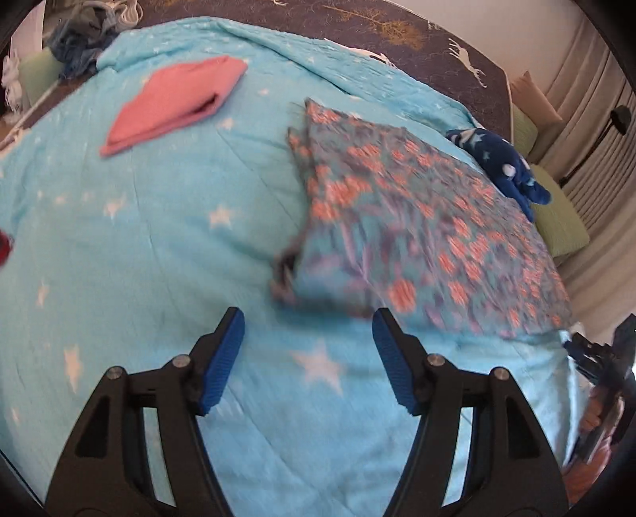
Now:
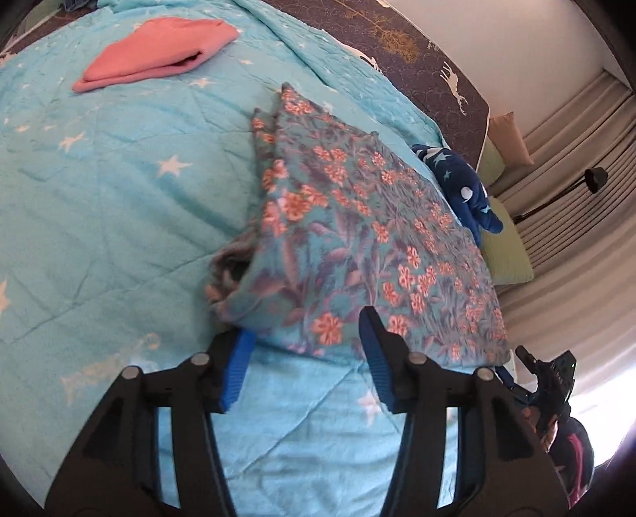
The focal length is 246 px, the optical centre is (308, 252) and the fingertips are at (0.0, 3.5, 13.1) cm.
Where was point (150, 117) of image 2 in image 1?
[186, 169]
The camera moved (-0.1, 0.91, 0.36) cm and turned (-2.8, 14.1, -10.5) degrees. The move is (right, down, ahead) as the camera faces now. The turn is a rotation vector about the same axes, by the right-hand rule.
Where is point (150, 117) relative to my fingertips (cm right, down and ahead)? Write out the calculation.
Same point in image 1: (186, 169)
Lens distortion: too large to triangulate
Depth by eye ~ 14.0 cm
Right of the camera ~ -12.4 cm
Down from the camera ~ -10.6 cm
Offset = (right, down, depth) - fingertips = (-12.4, -10.6, 14.0) - (0.0, 3.5, 13.1) = (-12.4, -14.1, 0.9) cm
If I closed now, would that point be between the fingertips? no
